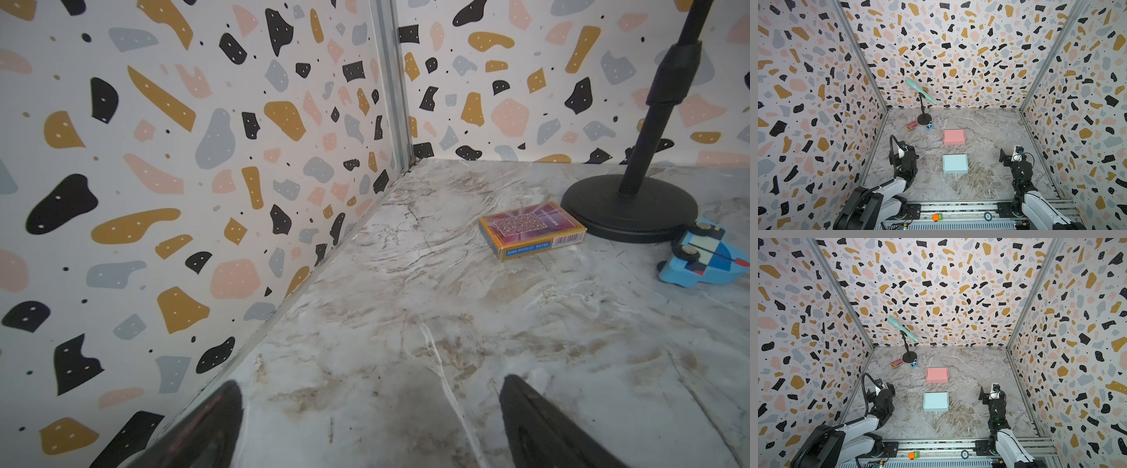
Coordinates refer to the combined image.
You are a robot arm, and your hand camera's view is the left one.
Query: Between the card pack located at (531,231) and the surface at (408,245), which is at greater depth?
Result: It's the surface at (408,245).
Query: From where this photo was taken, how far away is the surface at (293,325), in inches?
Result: Roughly 11.6 inches from the viewpoint.
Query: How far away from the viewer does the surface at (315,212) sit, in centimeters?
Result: 42.3 centimeters.
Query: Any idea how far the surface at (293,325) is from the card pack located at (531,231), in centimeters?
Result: approx 28.0 centimeters
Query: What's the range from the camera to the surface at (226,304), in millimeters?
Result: I'd estimate 328 millimeters.
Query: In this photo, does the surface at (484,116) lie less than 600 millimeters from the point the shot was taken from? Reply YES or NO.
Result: YES
